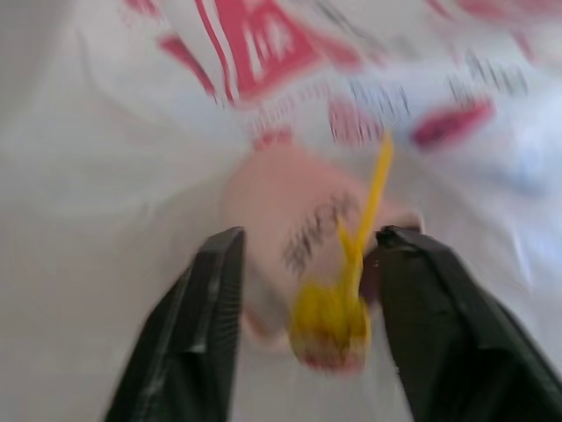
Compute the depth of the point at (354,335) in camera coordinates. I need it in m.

0.098 m.

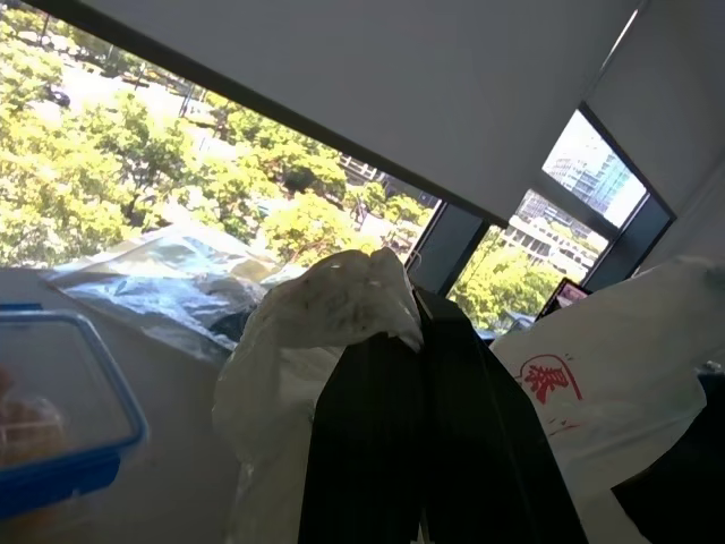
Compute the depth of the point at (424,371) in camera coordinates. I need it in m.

0.072 m.

